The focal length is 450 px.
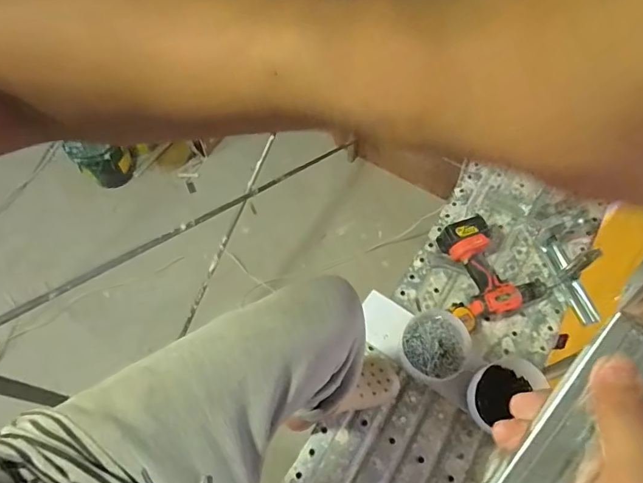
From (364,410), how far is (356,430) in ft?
0.147

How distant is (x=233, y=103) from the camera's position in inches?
6.16

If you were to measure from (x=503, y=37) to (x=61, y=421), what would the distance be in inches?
20.15

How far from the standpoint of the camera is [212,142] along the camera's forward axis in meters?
2.669

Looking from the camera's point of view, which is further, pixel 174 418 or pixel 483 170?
pixel 483 170

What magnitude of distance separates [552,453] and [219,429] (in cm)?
35.2

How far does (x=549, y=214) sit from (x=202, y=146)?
6.793 ft

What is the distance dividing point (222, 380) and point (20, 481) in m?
0.190

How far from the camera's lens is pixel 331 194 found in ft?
7.997

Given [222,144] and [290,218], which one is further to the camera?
[222,144]

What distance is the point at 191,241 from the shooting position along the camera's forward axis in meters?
2.370

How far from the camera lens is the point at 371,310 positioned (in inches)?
41.09

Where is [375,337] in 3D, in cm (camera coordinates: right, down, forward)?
(12.4, 22.0, 103.7)

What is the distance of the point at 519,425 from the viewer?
0.222 metres

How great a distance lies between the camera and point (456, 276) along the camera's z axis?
1.106m

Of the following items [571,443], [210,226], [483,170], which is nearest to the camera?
[571,443]

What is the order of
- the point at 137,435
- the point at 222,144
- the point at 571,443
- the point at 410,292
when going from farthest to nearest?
the point at 222,144 > the point at 410,292 > the point at 137,435 > the point at 571,443

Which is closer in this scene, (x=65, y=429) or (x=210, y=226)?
(x=65, y=429)

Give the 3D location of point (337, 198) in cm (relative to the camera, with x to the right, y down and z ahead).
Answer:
(8.6, -23.2, 243.5)

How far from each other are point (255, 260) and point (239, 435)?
2.019m

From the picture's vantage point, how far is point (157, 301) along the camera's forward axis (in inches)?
97.72

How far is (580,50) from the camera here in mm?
102

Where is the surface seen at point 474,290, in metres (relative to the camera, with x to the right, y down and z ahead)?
(0.368, 0.117, 1.078)
